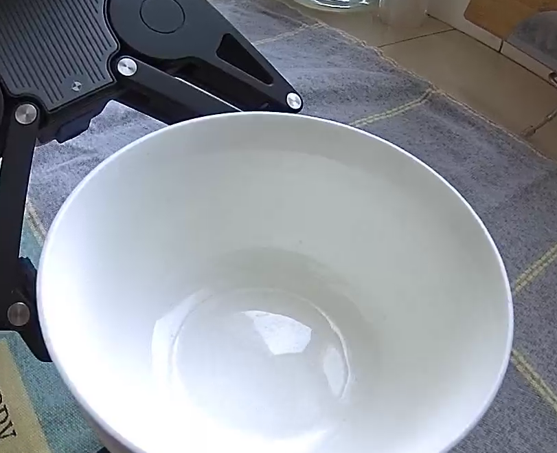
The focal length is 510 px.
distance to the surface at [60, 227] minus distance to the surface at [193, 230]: -0.035 meters
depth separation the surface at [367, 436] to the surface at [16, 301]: 0.023 meters
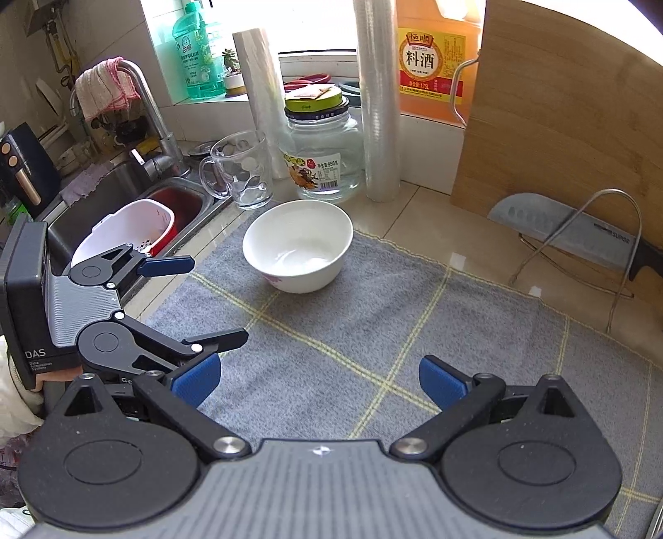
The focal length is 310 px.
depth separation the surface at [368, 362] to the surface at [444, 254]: 0.068 meters
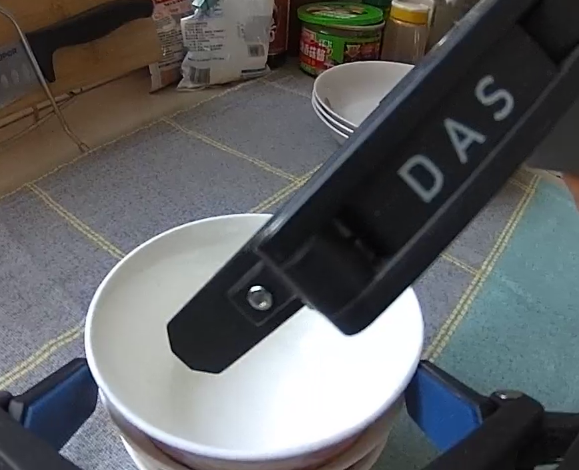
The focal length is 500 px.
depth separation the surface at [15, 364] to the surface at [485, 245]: 0.116 meters
